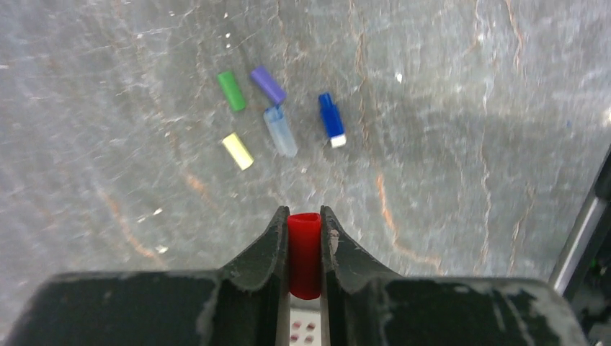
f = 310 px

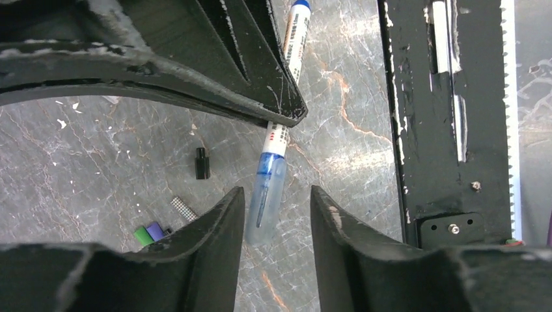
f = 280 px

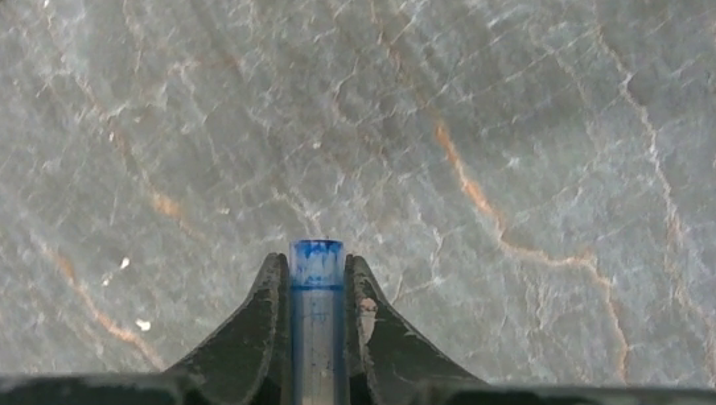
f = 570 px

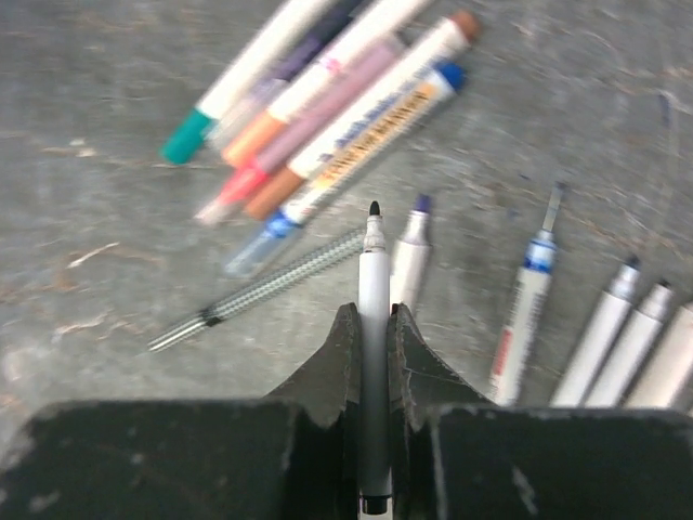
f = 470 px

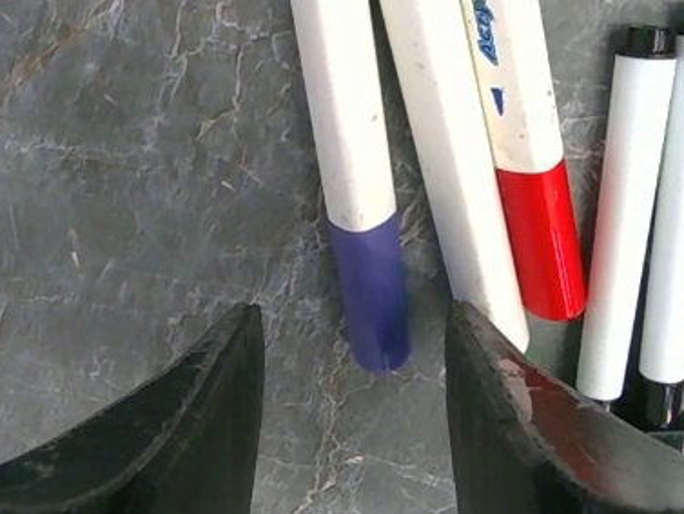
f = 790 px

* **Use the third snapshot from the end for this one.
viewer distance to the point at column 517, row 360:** 32.9 centimetres
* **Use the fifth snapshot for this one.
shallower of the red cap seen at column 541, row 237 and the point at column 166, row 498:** the point at column 166, row 498
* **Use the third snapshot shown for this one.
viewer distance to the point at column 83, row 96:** 31.9 centimetres
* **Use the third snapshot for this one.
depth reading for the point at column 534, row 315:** 31.6 centimetres
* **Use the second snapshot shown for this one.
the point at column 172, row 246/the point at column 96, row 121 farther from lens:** the point at column 96, row 121
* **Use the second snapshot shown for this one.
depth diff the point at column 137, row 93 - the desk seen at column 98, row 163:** -20.3 centimetres
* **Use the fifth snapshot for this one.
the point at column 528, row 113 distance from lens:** 13.3 centimetres
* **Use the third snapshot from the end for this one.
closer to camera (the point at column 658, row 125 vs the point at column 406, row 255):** the point at column 658, row 125
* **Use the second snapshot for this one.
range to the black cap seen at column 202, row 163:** 29.8 centimetres
